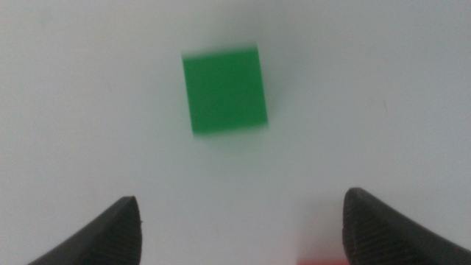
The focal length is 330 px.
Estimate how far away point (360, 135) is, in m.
0.264
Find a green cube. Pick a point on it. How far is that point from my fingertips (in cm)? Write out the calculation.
Where the fingertips would meet: at (246, 219), depth ≈ 11.9 cm
Green cube: at (224, 90), depth ≈ 20.0 cm
Ahead = object depth - fingertip depth = 20.0 - 11.9 = 8.1 cm
Right of the fingertips ≈ -1.1 cm
Down from the fingertips ≈ -5.7 cm
Distance = √(ahead² + right² + down²) = √(8.1² + (-1.1)² + (-5.7)²) = 10.0 cm
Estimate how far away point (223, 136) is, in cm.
26.3
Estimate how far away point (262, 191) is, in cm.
26.1
